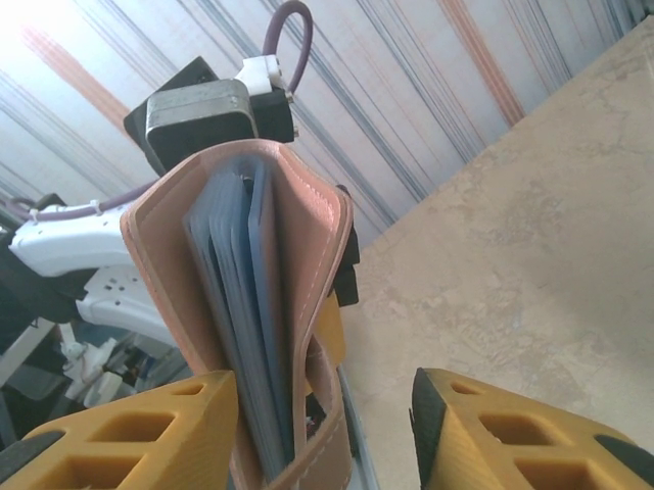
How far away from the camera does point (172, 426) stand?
66mm

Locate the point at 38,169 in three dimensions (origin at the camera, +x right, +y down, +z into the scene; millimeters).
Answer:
(-479, -122, 668)

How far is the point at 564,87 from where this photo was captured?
667mm

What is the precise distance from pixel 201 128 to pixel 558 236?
45.1 centimetres

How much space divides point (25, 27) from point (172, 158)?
24.45 inches

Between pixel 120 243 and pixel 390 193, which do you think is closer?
pixel 120 243

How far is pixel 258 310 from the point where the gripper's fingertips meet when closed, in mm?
25

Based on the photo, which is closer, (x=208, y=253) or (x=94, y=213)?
(x=208, y=253)

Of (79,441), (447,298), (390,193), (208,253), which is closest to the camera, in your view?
(79,441)

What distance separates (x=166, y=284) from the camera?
86mm

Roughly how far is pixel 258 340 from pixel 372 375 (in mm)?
450

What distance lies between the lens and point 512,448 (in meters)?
0.060

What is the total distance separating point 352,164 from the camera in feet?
2.427

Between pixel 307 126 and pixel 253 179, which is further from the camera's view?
pixel 307 126

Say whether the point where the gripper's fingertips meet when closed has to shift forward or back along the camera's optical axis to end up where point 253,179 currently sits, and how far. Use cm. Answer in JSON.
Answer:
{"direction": "forward", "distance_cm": 2.9}

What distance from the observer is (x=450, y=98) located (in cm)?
71.4

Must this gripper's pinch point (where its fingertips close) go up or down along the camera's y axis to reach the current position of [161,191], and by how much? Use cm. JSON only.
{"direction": "up", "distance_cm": 4.6}

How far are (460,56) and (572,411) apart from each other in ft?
1.901

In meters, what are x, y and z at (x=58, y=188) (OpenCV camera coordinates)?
(-0.456, -0.093, 0.685)

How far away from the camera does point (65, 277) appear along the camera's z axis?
1.434 ft

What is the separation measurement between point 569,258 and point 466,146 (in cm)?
37.4

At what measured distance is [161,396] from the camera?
76mm

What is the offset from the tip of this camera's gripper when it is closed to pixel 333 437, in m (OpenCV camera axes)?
(0.002, 0.015, 0.007)

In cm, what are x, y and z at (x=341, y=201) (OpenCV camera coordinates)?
(0.4, -0.9, 8.9)

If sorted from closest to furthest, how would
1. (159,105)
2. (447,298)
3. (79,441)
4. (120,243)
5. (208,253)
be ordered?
1. (79,441)
2. (208,253)
3. (159,105)
4. (120,243)
5. (447,298)

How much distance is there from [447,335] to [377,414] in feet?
0.410

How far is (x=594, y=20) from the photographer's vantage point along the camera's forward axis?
0.688 metres
